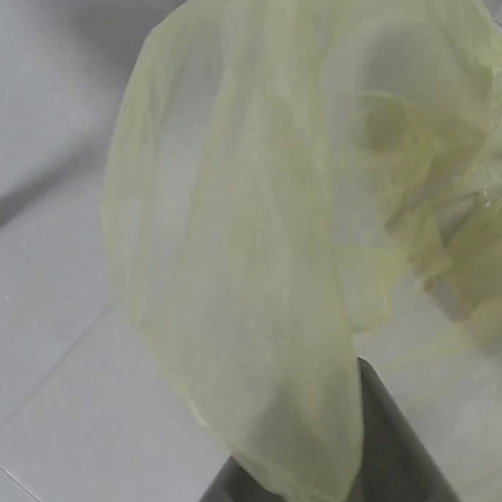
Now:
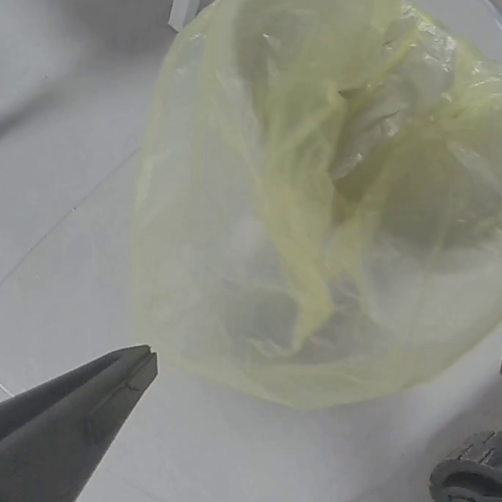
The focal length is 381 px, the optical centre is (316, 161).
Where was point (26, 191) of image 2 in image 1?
[66, 271]
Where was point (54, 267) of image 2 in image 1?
[105, 365]
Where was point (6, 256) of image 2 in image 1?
[47, 352]
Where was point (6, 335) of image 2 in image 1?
[54, 448]
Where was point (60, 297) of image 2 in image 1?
[116, 400]
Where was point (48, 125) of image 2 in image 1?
[88, 190]
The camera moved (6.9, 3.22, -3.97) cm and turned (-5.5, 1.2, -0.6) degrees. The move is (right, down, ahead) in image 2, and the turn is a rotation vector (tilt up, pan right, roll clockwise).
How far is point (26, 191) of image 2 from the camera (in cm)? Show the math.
Match in image 1: (66, 271)
Lens distortion: too large to triangulate
Depth by eye ≈ 30.9 cm
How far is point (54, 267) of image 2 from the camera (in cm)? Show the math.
Match in image 1: (105, 365)
Lens distortion: too large to triangulate
Depth by eye ≈ 28.9 cm
